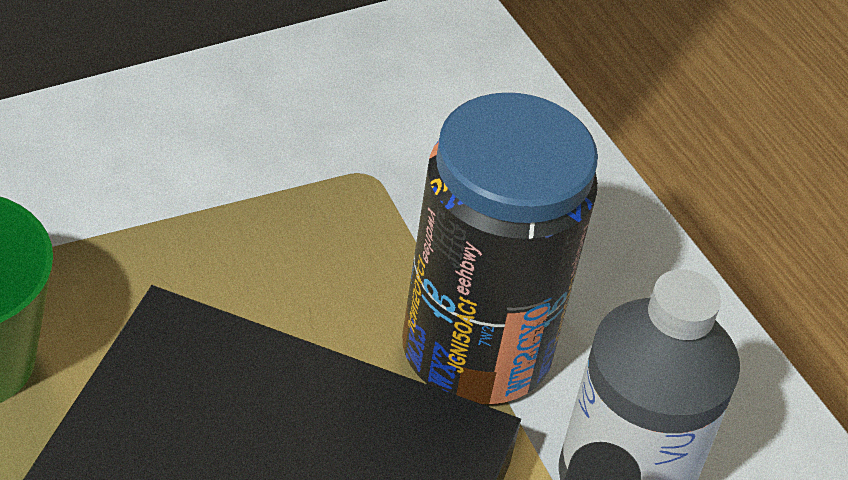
Compute the depth of the jar near (x=498, y=245) in camera coordinates.
About 75.0 cm
Estimate the distance that separates the jar near (x=498, y=245) and the bottle near (x=658, y=379).
About 9.4 cm
From this vantage point, how far off is the bottle near (x=658, y=379)?
About 73.0 cm
What's the z-distance of point (x=412, y=179) from the camera?
About 95.1 cm
